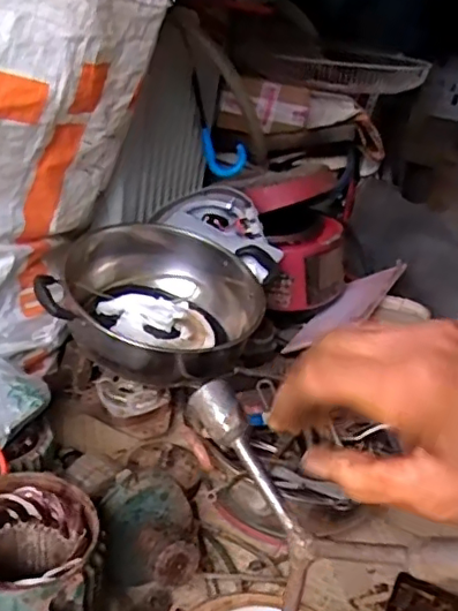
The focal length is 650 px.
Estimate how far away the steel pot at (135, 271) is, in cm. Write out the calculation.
Edge pixels: (36, 298), (265, 298)
Physical size ~ 38.8 cm
Apparent size = 265 - 36 = 229 px
Distance from the camera = focal length * physical size / apparent size = 650 * 38.8 / 229 = 110.1 cm
